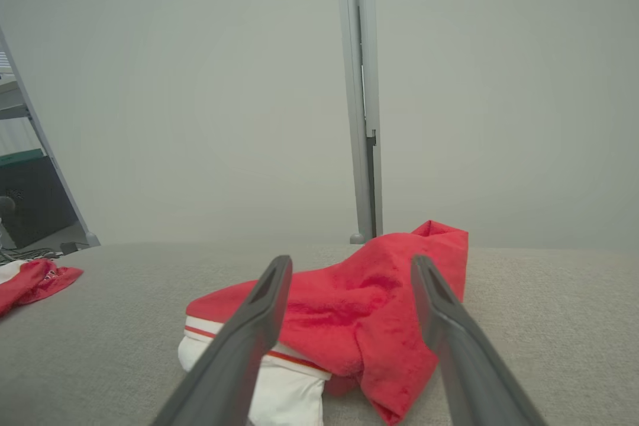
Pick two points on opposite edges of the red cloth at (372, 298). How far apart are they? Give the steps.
True span ≈ 12.5 cm
Endpoints: (336, 392), (398, 233)
Apparent span = sqrt((398 - 336)^2 + (392 - 233)^2) = 171 px
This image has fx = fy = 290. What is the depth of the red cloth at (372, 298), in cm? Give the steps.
Depth = focal length * true span / apparent span = 290 * 12.5 / 171 = 21.2 cm
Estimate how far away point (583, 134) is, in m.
0.564
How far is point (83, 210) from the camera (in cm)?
96.1
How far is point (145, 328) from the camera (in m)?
0.293
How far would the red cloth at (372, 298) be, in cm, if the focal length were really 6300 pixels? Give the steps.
Depth = focal length * true span / apparent span = 6300 * 12.5 / 171 = 460.5 cm
